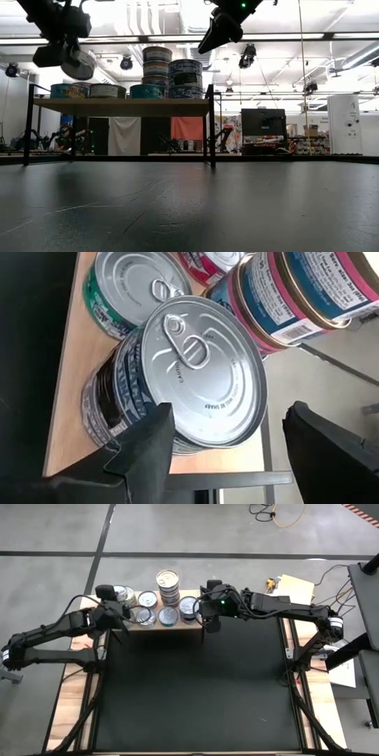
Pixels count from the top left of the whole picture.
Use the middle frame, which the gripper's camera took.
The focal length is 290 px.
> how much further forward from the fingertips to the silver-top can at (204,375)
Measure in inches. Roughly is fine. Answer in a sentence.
Looking down the gripper's axis, the fingertips are behind the silver-top can at (204,375) by 2 in.
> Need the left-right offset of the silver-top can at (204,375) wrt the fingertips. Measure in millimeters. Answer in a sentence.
In the left-right direction, the silver-top can at (204,375) is displaced from the claw by 12 mm to the left.
